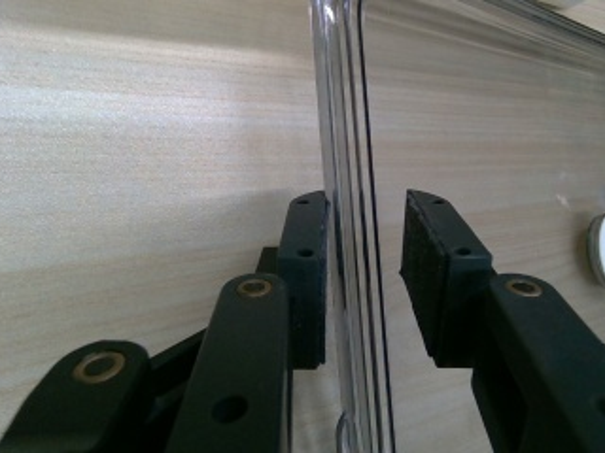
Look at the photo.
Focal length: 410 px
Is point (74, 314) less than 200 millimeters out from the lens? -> yes
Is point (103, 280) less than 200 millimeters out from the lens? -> yes
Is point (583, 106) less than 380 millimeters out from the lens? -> yes
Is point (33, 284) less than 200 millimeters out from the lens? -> yes
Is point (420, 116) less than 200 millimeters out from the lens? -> yes
